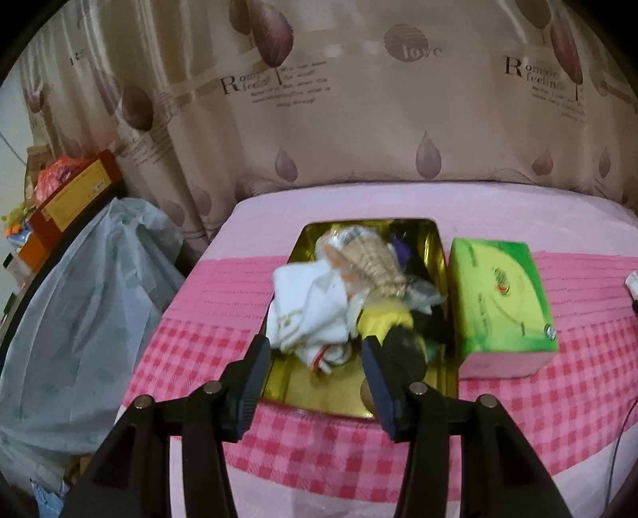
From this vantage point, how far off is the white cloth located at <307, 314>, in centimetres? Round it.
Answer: Roughly 19 centimetres.
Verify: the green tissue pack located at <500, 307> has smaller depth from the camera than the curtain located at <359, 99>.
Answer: Yes.
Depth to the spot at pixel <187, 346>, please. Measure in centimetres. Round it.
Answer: Roughly 29 centimetres.
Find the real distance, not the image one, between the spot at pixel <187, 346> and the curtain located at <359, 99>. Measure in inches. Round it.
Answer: Roughly 19 inches.
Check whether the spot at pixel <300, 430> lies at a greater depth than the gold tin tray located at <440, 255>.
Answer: No.
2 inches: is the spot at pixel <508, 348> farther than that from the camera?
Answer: Yes.
